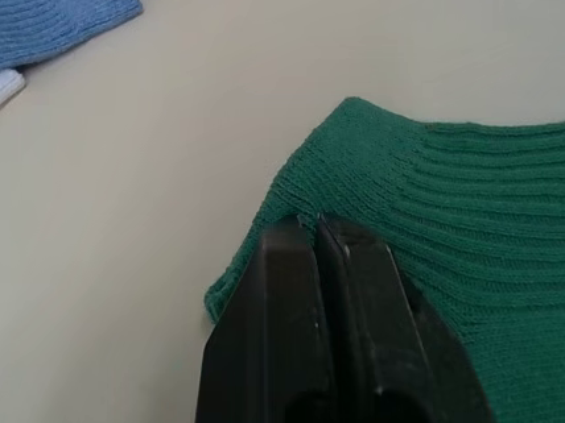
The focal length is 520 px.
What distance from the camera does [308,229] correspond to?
9.8 cm

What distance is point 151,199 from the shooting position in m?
0.114

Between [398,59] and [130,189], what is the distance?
0.242 ft

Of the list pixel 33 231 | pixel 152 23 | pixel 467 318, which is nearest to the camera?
pixel 467 318

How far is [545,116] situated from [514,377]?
5.8 cm

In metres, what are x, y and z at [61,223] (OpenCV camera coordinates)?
(-0.049, 0.003, 0.113)

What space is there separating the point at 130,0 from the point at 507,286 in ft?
0.420

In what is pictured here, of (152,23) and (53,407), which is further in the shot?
(152,23)

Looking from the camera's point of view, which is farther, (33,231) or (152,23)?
(152,23)

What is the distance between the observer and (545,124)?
0.115m

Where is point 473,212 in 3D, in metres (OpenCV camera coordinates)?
(0.037, 0.000, 0.101)

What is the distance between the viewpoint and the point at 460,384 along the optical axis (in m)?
0.062

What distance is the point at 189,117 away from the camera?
0.419 ft

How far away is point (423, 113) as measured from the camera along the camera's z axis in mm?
118

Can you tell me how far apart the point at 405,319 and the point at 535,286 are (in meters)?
0.040

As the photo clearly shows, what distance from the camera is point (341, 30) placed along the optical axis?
0.464 ft

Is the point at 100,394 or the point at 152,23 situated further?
the point at 152,23

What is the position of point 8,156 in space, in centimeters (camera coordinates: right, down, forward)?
(-6.8, -1.4, 12.5)

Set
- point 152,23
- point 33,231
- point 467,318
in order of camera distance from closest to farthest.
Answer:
point 467,318 < point 33,231 < point 152,23

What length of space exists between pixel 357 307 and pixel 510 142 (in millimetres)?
65

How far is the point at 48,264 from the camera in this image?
0.354ft

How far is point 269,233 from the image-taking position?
0.089 meters

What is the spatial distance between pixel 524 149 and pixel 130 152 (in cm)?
8.8
